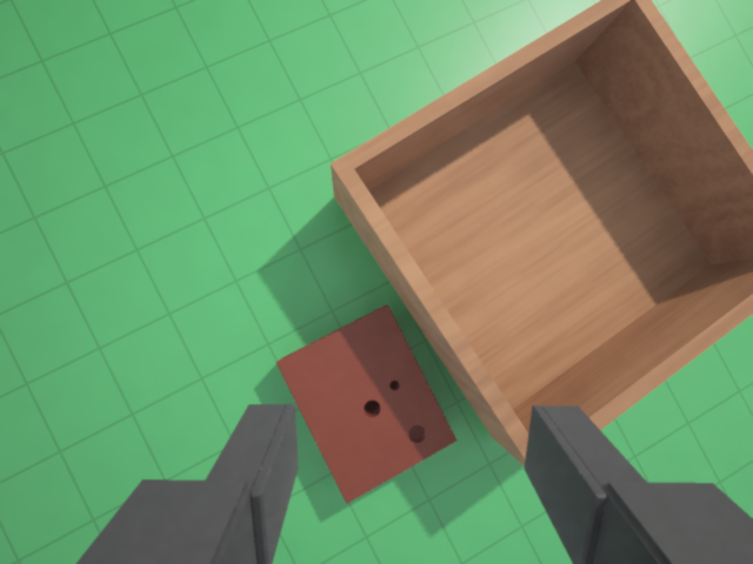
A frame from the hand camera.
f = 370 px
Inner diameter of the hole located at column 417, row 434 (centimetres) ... 0.9
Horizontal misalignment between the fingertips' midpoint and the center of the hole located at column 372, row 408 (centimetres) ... 1.8
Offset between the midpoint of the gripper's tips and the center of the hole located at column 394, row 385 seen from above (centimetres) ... 0.9
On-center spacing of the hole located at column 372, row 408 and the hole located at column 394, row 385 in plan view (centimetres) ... 1.6
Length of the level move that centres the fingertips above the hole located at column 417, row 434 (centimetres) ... 3.6
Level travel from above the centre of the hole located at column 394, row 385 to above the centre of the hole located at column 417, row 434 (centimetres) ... 2.7
